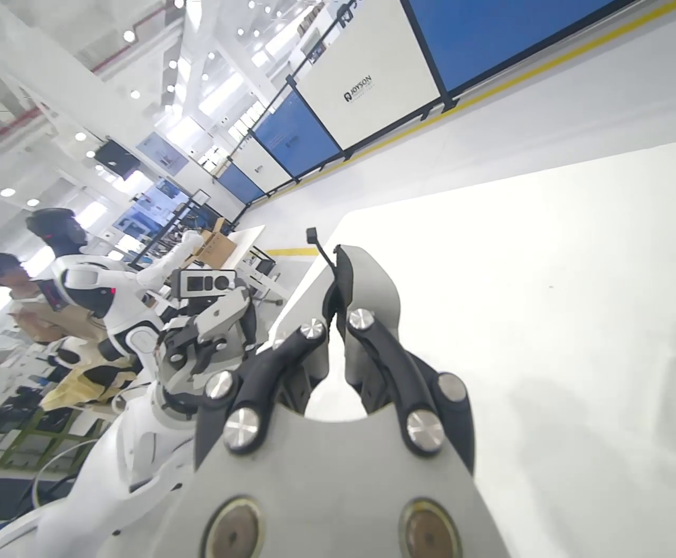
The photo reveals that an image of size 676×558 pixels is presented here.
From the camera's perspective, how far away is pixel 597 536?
17.7 centimetres

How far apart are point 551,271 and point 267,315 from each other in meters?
2.057

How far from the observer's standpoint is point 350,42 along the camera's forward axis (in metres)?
2.071

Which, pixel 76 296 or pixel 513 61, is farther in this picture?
pixel 513 61

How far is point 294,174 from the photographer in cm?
392.8

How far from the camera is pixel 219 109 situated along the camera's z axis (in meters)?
5.477

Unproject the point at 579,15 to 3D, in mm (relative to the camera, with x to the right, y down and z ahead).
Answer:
(1437, -1534, 1428)

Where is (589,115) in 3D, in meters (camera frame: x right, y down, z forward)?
(1.232, -0.758, 1.189)

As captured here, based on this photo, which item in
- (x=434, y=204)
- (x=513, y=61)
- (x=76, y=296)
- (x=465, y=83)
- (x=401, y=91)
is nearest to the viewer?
(x=434, y=204)

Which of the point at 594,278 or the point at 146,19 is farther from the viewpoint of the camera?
the point at 146,19

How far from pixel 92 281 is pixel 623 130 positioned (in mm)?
2654

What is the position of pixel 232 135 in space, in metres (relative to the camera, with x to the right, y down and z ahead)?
(-2.530, -3.034, 5.428)

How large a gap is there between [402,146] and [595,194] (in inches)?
86.86

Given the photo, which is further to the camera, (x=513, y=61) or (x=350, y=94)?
(x=350, y=94)

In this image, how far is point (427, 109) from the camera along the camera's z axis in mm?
2265

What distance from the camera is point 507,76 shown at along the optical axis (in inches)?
70.65

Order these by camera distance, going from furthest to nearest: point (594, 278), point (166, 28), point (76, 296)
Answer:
1. point (166, 28)
2. point (76, 296)
3. point (594, 278)

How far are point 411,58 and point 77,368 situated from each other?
4.020m

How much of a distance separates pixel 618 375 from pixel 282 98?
3770 mm

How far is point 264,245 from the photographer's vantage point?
10.514ft

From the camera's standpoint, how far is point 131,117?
4280 mm

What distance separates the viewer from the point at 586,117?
47.01 inches

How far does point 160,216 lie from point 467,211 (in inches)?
217.97
